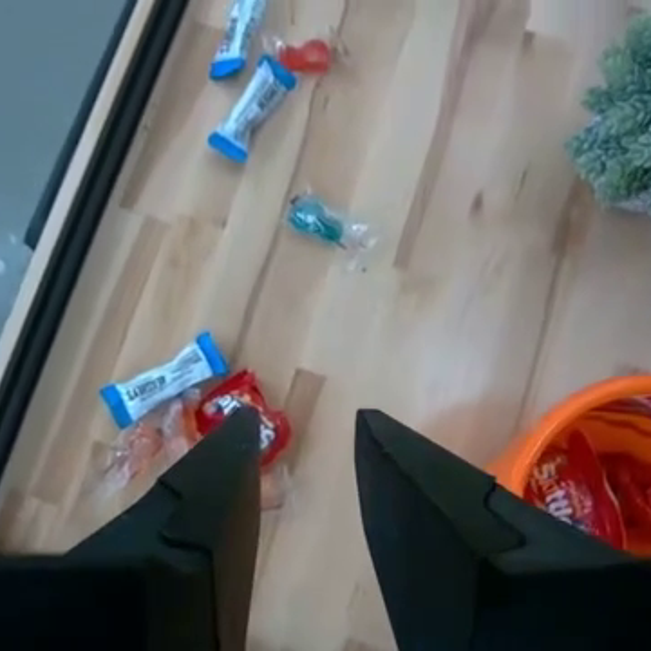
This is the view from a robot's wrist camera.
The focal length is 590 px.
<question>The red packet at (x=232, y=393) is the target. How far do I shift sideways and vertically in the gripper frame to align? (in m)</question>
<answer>Go 0.029 m to the left and 0.128 m down.</answer>
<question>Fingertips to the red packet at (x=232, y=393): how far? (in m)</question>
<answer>0.310 m from the fingertips.</answer>
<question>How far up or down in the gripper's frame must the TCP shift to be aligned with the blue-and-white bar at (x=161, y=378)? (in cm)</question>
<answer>Move the gripper 12.4 cm down.</answer>
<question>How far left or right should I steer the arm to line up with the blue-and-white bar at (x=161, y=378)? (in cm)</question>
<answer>Should be 8.1 cm to the left.</answer>
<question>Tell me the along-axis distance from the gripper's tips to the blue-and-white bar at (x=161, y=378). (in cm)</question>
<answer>Approx. 29.5 cm.</answer>
